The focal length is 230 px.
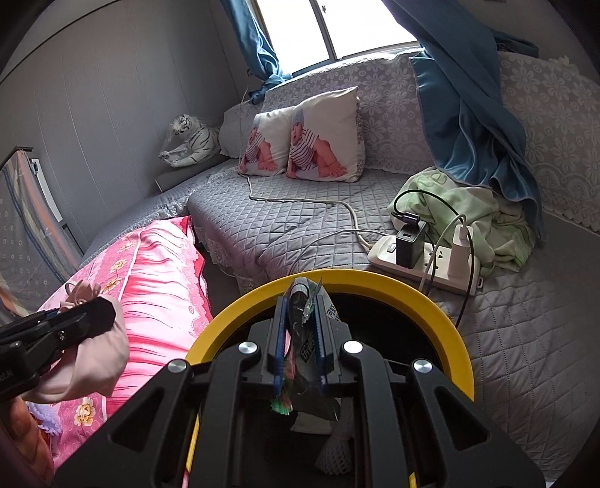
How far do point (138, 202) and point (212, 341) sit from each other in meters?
2.271

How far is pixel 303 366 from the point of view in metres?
0.101

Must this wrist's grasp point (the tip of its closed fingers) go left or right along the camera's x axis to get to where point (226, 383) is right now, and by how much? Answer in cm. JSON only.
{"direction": "left", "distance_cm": 2.4}

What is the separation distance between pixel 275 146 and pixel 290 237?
706mm

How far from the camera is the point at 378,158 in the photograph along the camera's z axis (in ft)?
2.707

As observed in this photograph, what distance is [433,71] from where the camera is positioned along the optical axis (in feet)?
1.479

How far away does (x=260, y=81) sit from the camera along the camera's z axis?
1684mm

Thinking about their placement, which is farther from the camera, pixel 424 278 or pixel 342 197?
pixel 342 197

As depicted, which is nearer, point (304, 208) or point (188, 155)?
point (304, 208)

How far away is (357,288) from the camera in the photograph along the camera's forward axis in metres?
0.242

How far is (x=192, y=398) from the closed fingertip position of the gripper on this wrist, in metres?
0.080

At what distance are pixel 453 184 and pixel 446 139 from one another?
19.6 cm

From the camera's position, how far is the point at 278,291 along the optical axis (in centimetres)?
26.5

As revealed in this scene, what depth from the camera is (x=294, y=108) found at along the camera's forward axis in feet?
3.281

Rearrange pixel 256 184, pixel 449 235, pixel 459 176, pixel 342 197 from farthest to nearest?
pixel 256 184
pixel 342 197
pixel 459 176
pixel 449 235

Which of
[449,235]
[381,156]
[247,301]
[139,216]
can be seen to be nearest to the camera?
[247,301]

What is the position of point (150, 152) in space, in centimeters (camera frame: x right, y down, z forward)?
(-147.3, -90.1, 180.5)

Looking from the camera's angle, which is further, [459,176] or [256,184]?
[256,184]

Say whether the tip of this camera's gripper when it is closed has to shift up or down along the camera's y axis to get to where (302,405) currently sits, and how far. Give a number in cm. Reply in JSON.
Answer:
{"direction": "down", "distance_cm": 4.3}

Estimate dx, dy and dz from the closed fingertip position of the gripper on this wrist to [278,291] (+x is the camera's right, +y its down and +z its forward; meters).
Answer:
(-0.027, 0.019, 0.136)

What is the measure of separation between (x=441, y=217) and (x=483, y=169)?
0.636 feet

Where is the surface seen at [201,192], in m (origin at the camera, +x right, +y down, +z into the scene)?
(-0.551, -0.287, 1.185)

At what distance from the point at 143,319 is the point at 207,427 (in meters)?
0.299

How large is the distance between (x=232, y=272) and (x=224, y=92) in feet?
7.140

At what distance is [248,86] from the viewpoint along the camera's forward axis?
1812 mm

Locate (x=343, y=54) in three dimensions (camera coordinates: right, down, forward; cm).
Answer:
(29.6, -129.0, 115.7)

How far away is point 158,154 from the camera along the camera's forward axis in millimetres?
1858
